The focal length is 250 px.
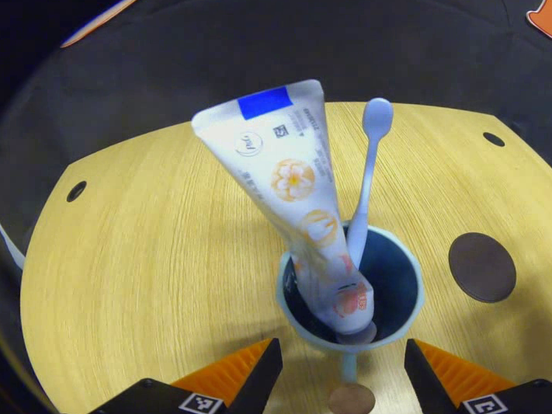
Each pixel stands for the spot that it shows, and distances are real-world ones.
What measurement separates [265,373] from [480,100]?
67.9 cm

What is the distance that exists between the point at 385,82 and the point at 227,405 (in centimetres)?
53.5

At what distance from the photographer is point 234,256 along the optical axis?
24.2 centimetres

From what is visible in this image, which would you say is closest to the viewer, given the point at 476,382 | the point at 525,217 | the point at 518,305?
the point at 476,382

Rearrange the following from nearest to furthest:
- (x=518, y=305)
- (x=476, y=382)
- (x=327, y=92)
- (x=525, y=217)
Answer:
(x=476, y=382)
(x=518, y=305)
(x=525, y=217)
(x=327, y=92)

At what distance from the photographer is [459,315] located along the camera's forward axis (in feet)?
0.54

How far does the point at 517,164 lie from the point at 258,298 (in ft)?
1.76

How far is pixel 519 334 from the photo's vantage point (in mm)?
129

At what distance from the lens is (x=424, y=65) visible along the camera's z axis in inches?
13.49

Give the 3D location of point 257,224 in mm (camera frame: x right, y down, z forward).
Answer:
(-21, 20, 269)

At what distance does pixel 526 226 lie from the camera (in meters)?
0.22

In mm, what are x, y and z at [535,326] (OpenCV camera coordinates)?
(279, 147, 127)

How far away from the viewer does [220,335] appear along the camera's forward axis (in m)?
0.18

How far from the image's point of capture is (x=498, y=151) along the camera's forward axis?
0.34 meters

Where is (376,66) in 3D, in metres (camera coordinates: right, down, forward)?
(0.157, -0.300, 0.361)

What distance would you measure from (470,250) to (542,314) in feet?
0.47

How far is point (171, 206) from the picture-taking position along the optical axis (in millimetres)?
303

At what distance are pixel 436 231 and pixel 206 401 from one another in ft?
0.92

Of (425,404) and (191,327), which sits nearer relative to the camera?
(425,404)

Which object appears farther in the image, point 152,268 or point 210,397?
point 152,268

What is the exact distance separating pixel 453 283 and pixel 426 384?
6.45 inches

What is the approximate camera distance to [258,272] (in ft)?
0.74

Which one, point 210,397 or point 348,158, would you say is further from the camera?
point 348,158
